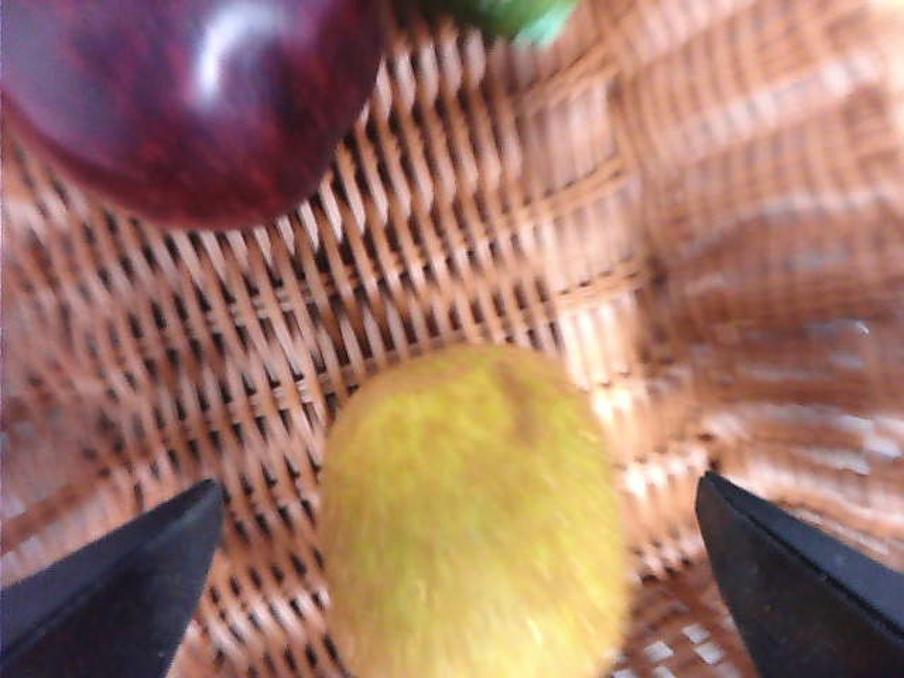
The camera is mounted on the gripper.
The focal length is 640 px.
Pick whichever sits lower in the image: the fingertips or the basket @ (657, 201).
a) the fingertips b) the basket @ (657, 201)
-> a
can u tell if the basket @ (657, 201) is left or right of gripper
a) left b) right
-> b
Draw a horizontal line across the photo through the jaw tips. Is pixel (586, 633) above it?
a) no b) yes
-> a
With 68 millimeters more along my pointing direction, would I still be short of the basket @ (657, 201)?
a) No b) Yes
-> a
